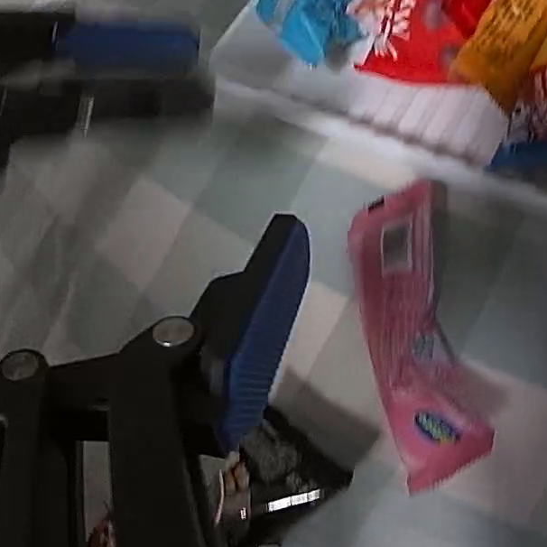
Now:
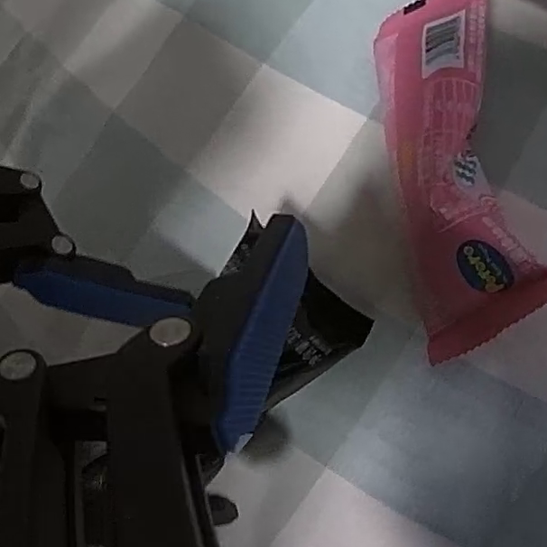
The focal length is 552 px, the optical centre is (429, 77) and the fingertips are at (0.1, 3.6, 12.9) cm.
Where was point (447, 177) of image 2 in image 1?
[405, 360]
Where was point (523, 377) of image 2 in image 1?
[483, 504]
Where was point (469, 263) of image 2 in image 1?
[424, 427]
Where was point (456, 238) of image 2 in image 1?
[412, 410]
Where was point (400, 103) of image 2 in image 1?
[367, 295]
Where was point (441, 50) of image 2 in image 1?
[394, 254]
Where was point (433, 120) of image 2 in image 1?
[389, 317]
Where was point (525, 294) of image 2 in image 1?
[473, 445]
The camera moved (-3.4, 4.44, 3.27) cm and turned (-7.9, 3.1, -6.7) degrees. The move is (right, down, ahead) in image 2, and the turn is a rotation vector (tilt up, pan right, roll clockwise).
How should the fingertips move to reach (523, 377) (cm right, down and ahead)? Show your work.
Same point in image 1: (483, 504)
Lens distortion: too large to triangulate
Depth ≈ 14.6 cm
Right of the camera ≈ 2.8 cm
Down from the camera ≈ 9.0 cm
Offset = (right, down, depth) − fingertips = (2.8, 9.0, 14.6) − (0.1, 3.6, 12.9) = (2.7, 5.4, 1.7) cm
If I closed now, would that point be between the fingertips? no
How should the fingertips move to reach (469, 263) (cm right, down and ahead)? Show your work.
Same point in image 1: (424, 427)
Lens distortion: too large to triangulate
Depth ≈ 14.2 cm
Right of the camera ≈ 1.1 cm
Down from the camera ≈ 5.0 cm
Offset = (right, down, depth) − fingertips = (1.1, 5.0, 14.2) − (0.1, 3.6, 12.9) = (1.0, 1.4, 1.3) cm
If I closed now, would that point be between the fingertips? maybe
